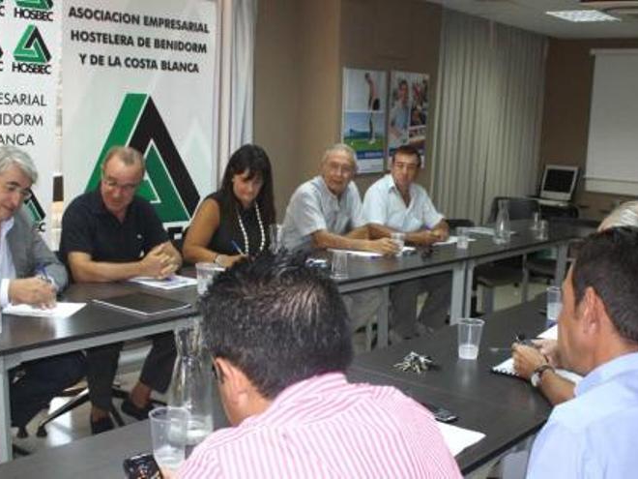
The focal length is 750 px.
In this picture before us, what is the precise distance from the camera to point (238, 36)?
205 inches

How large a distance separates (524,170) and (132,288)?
21.6 feet

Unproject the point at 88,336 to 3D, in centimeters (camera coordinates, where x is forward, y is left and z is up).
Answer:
(246, 75, -31)

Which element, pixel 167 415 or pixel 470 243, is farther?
pixel 470 243

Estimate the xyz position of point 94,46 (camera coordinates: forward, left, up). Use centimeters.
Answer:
(440, 131, 112)

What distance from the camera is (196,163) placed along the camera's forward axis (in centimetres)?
508

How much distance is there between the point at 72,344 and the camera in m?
2.44

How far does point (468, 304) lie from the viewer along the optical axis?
4.50 meters

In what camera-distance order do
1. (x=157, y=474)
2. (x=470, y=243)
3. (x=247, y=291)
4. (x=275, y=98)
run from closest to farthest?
(x=247, y=291) → (x=157, y=474) → (x=470, y=243) → (x=275, y=98)

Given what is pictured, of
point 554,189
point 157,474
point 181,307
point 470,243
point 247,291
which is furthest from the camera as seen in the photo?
point 554,189

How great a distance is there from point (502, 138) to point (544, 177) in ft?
3.47

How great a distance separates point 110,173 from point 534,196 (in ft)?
21.9

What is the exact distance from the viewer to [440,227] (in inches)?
191

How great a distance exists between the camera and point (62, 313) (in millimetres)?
2668

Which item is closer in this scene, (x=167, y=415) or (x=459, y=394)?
(x=167, y=415)

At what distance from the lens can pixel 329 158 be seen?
175 inches

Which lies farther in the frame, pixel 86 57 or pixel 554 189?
pixel 554 189

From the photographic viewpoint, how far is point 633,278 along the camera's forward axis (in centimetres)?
135

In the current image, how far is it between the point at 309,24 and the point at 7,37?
2426 millimetres

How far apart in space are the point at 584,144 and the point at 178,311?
7098 millimetres

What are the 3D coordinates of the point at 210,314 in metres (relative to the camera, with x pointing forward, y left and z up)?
(1.07, 0.15, -0.11)

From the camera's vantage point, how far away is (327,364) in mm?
1027

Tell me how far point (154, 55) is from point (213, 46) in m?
0.51
